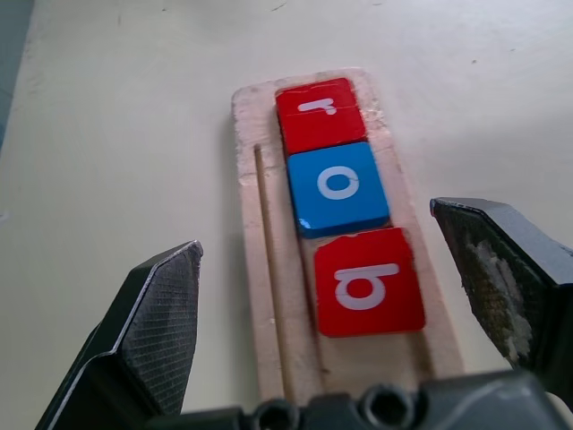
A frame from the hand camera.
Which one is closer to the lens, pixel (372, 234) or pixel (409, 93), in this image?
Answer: pixel (372, 234)
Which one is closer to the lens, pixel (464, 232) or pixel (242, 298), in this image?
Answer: pixel (464, 232)
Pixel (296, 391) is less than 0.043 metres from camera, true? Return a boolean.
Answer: false
